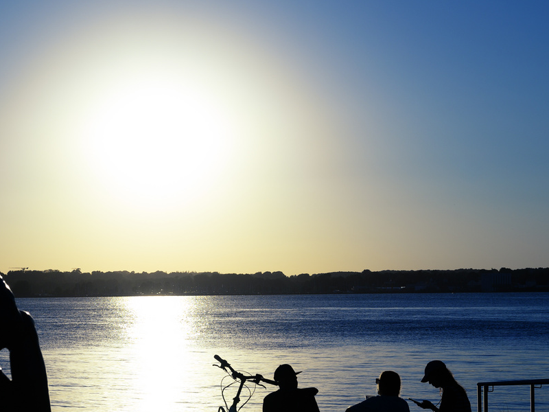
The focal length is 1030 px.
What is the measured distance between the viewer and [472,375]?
47114 mm

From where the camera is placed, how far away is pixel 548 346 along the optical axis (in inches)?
2855

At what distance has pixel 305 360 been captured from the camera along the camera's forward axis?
192ft

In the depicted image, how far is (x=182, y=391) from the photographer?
43488 mm

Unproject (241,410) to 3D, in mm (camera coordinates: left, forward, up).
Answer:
(1100, 33552, -6744)

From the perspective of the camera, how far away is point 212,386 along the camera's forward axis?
153ft

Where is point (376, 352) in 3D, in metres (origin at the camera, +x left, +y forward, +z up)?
(-6.59, 65.88, -9.50)

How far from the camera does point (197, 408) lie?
36120mm

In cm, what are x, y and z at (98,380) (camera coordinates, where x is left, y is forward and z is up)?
(847, 4914, -842)

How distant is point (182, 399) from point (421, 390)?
952 cm

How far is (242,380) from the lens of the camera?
10.5 m

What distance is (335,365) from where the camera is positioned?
5503 centimetres

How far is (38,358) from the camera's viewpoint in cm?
450
